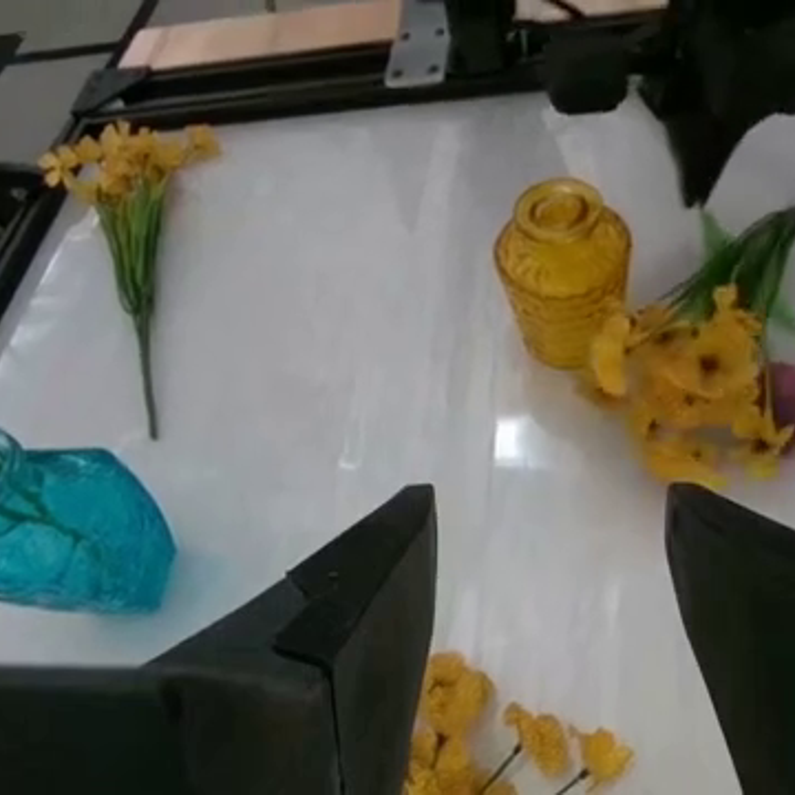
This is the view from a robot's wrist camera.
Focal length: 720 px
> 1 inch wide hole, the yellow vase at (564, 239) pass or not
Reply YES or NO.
NO
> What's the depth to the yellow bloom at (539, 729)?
Its depth is about 12.1 inches.
